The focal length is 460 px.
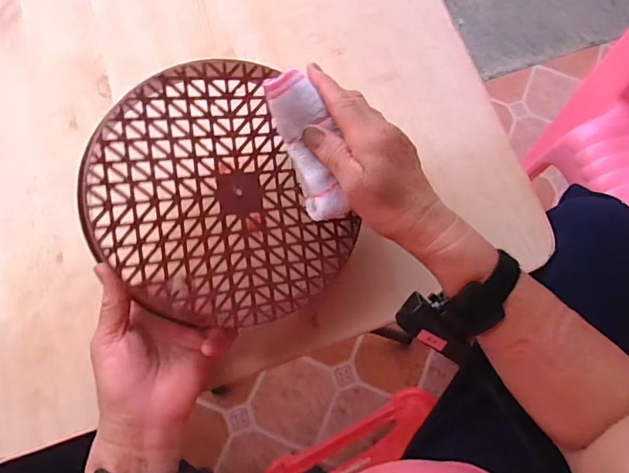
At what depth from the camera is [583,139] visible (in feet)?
1.82

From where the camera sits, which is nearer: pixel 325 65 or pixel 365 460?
pixel 325 65

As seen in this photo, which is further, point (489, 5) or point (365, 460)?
point (489, 5)

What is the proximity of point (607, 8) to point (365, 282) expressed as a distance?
1143mm

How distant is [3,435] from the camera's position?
0.43 m

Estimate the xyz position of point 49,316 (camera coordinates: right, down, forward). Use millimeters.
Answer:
(-236, 72, 455)

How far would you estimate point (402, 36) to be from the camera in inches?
20.13

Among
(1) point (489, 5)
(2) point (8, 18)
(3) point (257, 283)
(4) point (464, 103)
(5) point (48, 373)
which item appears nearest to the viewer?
(3) point (257, 283)

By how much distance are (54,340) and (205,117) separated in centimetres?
25.3

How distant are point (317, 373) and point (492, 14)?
91.1 centimetres

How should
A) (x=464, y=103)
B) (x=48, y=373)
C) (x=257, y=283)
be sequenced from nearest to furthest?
(x=257, y=283)
(x=48, y=373)
(x=464, y=103)

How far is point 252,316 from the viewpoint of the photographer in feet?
1.21

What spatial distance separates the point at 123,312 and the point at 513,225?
36.3 centimetres

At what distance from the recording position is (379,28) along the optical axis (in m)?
0.51

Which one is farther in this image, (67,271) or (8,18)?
(8,18)

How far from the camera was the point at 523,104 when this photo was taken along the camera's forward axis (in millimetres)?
1034

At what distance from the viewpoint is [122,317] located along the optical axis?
0.38 m

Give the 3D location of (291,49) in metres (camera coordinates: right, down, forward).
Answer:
(-0.023, -0.206, 0.510)

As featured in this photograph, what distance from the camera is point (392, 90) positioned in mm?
496

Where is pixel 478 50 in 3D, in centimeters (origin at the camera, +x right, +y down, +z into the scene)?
(36.5, -41.4, 97.7)

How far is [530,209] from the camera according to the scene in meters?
0.45

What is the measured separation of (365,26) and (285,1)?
9.7cm

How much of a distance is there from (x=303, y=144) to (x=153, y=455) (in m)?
0.26
